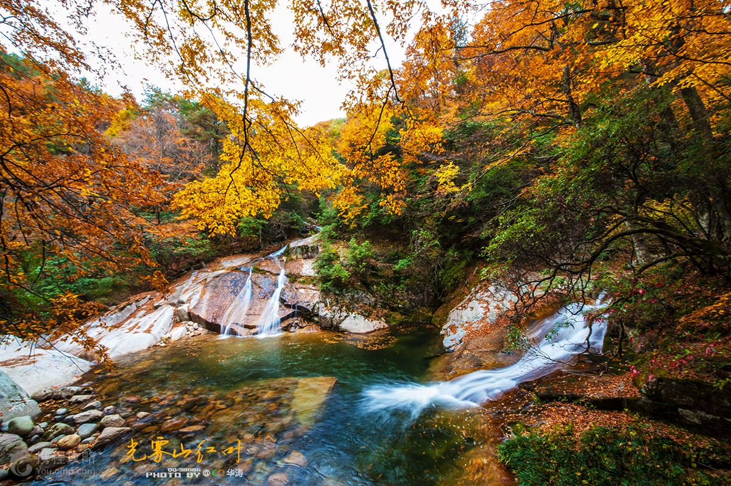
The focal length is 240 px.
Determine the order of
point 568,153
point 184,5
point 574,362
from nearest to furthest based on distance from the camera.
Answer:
point 184,5
point 568,153
point 574,362

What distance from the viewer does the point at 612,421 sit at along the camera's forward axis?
3.22 m

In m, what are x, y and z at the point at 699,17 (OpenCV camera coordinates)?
(4.82, -3.25, 3.48)

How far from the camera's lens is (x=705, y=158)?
2.95m

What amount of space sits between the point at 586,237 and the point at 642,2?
12.8ft

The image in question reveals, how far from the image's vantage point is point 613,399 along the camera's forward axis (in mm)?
3551

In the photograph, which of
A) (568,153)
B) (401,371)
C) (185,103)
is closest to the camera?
(568,153)

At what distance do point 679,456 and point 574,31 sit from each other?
7.13m

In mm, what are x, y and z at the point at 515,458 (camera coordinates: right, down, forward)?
(1957, 2814, 3145)

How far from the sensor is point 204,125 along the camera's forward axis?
16.2 metres

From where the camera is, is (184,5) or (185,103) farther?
(185,103)

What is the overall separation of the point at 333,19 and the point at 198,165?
1317cm

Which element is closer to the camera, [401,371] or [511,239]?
[511,239]

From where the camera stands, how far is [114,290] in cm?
1240

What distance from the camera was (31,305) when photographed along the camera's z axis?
24.4 feet

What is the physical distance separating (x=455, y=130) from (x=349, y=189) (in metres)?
8.00

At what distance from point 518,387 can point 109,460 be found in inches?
283

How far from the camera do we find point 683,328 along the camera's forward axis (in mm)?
3361

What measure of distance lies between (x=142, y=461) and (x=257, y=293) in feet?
27.2

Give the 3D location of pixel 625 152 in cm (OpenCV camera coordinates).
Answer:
(358, -125, 333)

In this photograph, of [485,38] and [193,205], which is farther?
[485,38]

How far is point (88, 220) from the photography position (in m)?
3.17

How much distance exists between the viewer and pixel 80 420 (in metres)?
4.64
